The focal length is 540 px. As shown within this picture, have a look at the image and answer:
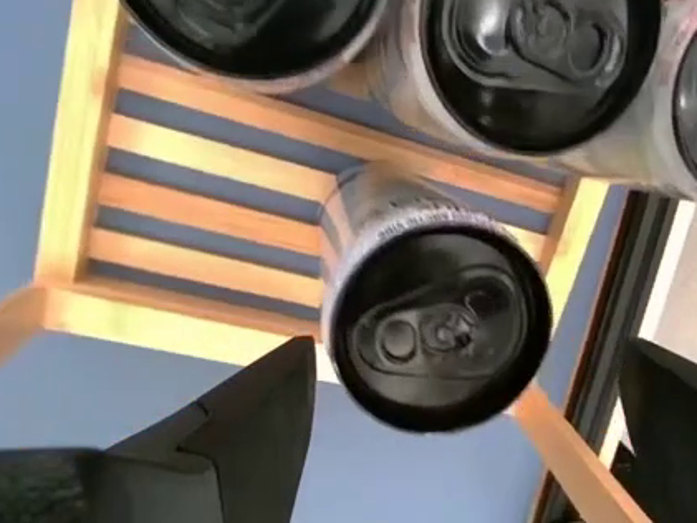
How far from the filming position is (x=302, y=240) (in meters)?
0.27

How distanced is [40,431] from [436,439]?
0.20 m

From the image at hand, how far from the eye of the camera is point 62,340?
0.28m

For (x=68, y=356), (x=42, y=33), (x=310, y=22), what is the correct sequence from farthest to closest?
(x=68, y=356) > (x=42, y=33) > (x=310, y=22)

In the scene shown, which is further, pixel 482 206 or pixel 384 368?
pixel 482 206

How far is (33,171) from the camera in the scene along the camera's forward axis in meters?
0.26

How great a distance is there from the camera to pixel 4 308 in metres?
0.22

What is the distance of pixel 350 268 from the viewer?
4.56 inches

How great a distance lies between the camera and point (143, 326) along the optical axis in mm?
239

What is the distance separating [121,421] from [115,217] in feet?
0.34

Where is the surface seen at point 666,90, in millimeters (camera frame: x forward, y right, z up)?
(118, 75, 41)

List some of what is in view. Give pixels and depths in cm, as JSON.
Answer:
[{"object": "black-topped can", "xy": [441, 321], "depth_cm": 11.8}]

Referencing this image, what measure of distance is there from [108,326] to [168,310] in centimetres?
2.4

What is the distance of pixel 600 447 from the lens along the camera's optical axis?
297mm

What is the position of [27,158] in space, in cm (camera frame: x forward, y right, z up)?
(25.6, -13.9, 4.5)

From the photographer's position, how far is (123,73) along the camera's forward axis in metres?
0.24

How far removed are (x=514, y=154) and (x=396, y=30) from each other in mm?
38

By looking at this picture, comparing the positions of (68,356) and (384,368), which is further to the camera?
(68,356)
